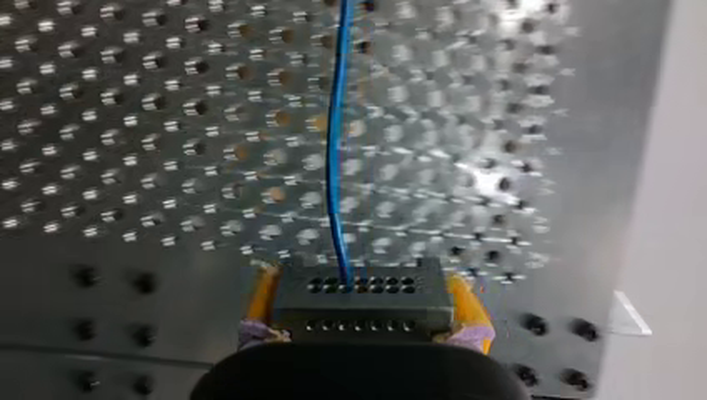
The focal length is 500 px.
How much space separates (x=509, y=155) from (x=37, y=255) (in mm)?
251

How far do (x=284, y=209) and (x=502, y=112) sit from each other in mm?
124

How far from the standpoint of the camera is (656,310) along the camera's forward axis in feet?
0.981

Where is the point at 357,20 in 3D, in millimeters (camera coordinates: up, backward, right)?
(95, -247, 1)

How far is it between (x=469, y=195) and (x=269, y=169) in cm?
10.6

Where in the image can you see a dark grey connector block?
[362,289]

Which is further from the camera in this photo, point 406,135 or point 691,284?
point 691,284

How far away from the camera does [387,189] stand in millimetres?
264

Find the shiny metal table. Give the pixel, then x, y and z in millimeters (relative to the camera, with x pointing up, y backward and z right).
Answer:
(125, 125), at (44, -252, -115)

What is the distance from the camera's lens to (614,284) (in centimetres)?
27.7

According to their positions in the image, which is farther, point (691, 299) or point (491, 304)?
point (691, 299)

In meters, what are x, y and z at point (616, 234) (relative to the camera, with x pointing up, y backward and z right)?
(-0.011, -0.273, 0.141)

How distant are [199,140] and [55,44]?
8.1 centimetres

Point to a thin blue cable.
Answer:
[334, 150]

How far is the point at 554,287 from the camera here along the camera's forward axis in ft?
0.907

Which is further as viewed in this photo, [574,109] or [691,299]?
[691,299]

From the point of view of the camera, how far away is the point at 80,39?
24.4 cm

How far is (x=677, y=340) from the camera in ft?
1.000

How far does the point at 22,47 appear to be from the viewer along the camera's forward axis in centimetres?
24.4

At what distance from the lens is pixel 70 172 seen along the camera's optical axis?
257mm
